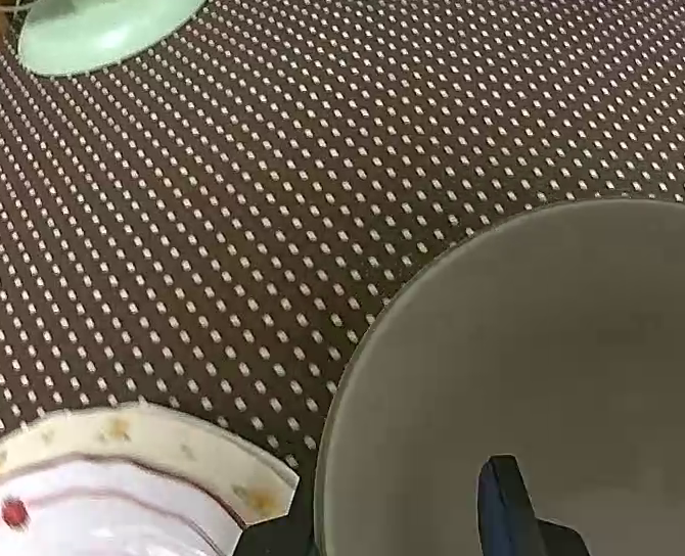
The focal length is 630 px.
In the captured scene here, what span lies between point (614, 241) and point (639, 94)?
29.6cm

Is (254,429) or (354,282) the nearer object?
(254,429)

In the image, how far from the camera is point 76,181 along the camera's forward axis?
0.360 m

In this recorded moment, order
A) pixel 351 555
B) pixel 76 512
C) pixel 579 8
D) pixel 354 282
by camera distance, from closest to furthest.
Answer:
pixel 351 555 < pixel 76 512 < pixel 354 282 < pixel 579 8

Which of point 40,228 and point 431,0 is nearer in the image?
point 40,228

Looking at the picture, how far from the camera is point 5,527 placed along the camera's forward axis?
0.202 m

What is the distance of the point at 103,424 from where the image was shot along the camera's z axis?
0.226 meters

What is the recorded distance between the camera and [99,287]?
1.028ft

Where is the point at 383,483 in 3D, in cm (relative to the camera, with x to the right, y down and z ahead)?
(0.7, 3.5, 10.3)

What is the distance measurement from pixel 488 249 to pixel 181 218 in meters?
0.248

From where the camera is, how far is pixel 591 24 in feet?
1.314

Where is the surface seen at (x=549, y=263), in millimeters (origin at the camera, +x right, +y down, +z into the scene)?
(40, -3, 118)

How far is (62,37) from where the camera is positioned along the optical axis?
0.427 meters

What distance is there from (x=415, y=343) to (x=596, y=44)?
14.34 inches

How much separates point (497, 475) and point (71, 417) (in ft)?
0.615

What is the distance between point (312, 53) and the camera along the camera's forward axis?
40.1 cm

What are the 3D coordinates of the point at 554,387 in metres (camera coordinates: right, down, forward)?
(0.045, 0.023, 0.127)

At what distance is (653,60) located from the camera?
0.375 metres

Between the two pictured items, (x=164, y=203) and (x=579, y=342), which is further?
(x=164, y=203)

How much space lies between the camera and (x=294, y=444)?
0.257 m

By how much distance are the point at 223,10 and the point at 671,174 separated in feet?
1.111

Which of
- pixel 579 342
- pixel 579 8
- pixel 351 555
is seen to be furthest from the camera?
pixel 579 8

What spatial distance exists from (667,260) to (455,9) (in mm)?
355
